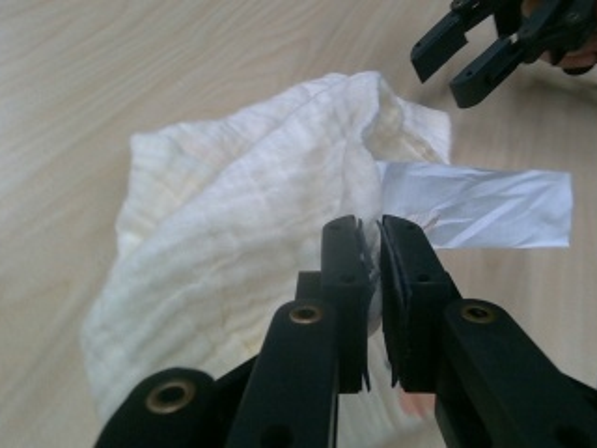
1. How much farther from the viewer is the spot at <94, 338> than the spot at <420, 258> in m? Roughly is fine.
approximately 0.06 m
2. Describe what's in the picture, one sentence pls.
A black gripper is pinching a crinkled cream cloth on a pale wood-look surface, with a flat white strip beside it and another black gripper at the top right.
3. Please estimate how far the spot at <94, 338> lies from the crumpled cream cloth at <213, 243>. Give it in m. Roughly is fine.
approximately 0.05 m
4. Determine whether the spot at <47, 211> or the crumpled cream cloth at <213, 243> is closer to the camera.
the crumpled cream cloth at <213, 243>
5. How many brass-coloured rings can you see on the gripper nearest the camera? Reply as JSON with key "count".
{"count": 3}
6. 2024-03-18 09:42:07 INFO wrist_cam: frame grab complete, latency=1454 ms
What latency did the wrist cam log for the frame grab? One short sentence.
The logged latency was 1454 ms.
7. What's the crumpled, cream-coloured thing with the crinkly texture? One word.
Cloth
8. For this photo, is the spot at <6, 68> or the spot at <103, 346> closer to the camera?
the spot at <103, 346>
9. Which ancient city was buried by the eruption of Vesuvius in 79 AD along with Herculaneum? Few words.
Pompeii, in Roman Italy
